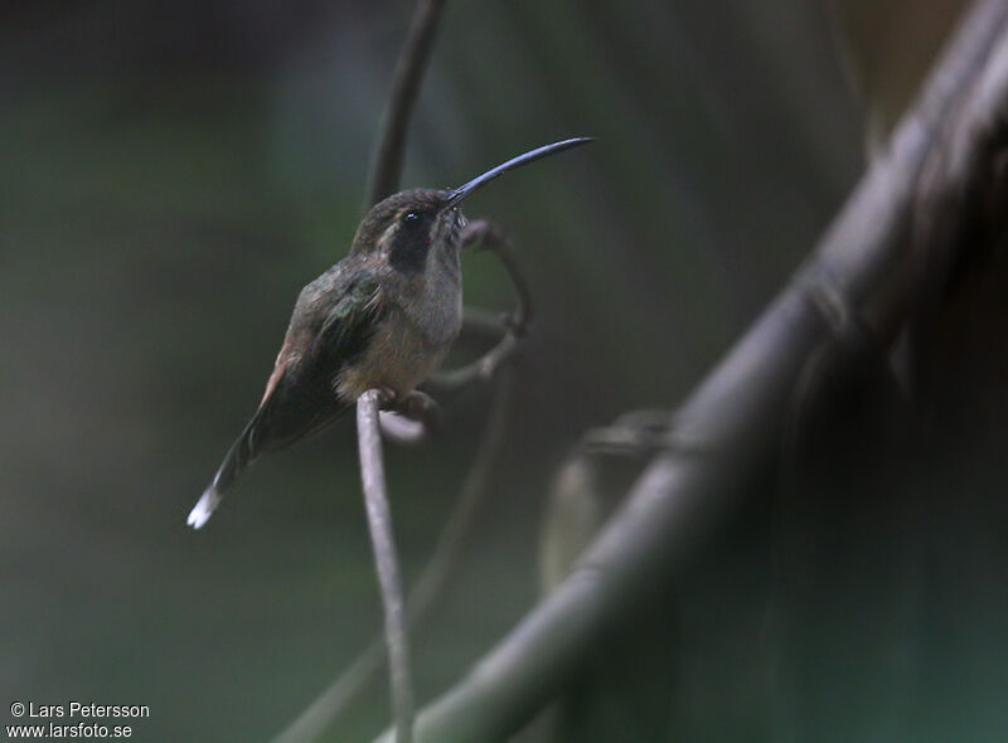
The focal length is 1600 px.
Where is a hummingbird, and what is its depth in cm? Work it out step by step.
Position in the image: (366, 323)
Opposite edges: (192, 523), (577, 137)
Span in pixels = sqrt((577 - 192)**2 + (523 - 137)**2) = 545 px
Real span ~ 11.0 cm
Depth = focal length * real span / span in pixels = 1600 * 11.0 / 545 = 32.3 cm
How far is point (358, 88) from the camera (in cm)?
41.3
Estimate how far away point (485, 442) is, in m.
0.43
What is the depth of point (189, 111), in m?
0.40
